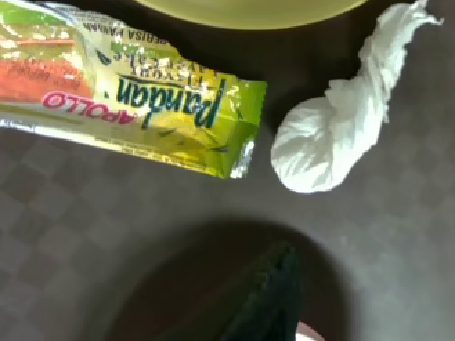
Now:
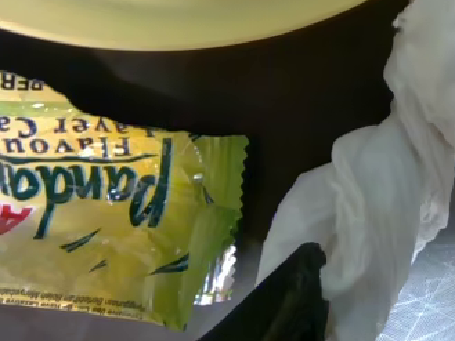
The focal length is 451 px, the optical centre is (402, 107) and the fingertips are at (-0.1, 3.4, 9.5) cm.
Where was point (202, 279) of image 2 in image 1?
[235, 158]
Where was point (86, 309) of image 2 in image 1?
[175, 162]
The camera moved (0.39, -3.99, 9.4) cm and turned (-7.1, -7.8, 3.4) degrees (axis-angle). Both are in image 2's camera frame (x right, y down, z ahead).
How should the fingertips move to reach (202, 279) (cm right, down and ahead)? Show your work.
Match in image 1: (235, 158)
Lens distortion: small
Without the rotation = (235, 158) rotated by (7.1, 7.8, -3.4) degrees = (304, 109)
Parallax in y = 109 − 279 = -170 px
Pixels from centre = 109 − 107 = 2 px
Depth = (focal length × move down − pixels from centre × move ahead) ÷ parallax = (451 × (-3.99) − 2 × 9.4) ÷ (-170) = (-1799.49 − 18.8) ÷ (-170) = -1818.29 ÷ (-170) = 10.7 cm
Right of the camera = (x − centre x) × depth ÷ focal length = (202 − 402) × 10.7 ÷ 451 = -4.7 cm
Down from the camera = (y − centre y) × depth ÷ focal length = (279 − 107) × 10.7 ÷ 451 = 4.1 cm
From the fingertips = (right, down, depth) − fingertips = (-4.7, 4.1, 10.7) − (-0.1, 3.4, 9.5) = (-4.6, 0.7, 1.2) cm
Between the fingers? maybe
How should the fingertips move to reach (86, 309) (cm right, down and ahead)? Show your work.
Match in image 1: (175, 162)
Lens distortion: small
Without the rotation = (175, 162) rotated by (7.1, 7.8, -3.4) degrees = (251, 115)
Parallax in y = 115 − 309 = -194 px
Pixels from centre = 115 − 107 = 8 px
Depth = (focal length × move down − pixels from centre × move ahead) ÷ parallax = (451 × (-3.99) − 8 × 9.4) ÷ (-194) = (-1799.49 − 75.2) ÷ (-194) = -1874.69 ÷ (-194) = 9.7 cm
Right of the camera = (x − centre x) × depth ÷ focal length = (86 − 402) × 9.7 ÷ 451 = -6.8 cm
Down from the camera = (y − centre y) × depth ÷ focal length = (309 − 107) × 9.7 ÷ 451 = 4.3 cm
From the fingertips = (right, down, depth) − fingertips = (-6.8, 4.3, 9.7) − (-0.1, 3.4, 9.5) = (-6.7, 0.9, 0.2) cm
Between the fingers? no
